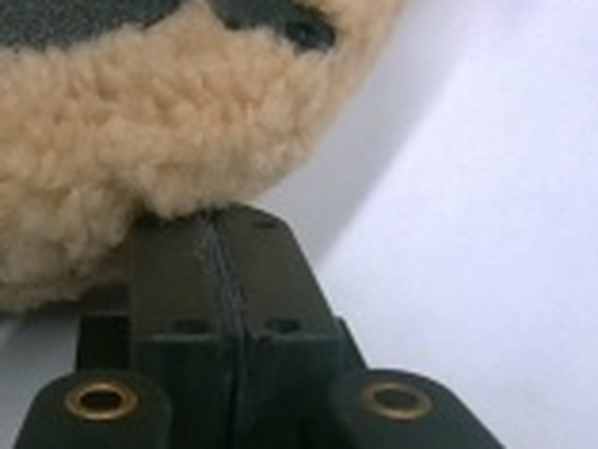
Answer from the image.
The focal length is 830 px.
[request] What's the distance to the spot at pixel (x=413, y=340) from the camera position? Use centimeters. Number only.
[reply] 12.1
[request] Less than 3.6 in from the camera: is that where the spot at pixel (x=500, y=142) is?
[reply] no
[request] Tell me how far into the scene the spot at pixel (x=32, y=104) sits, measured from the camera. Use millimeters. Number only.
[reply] 89
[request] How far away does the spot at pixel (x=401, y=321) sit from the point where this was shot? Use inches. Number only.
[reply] 4.8
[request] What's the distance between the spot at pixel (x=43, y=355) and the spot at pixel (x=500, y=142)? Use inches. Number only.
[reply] 3.1
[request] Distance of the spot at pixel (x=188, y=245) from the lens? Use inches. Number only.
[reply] 3.5
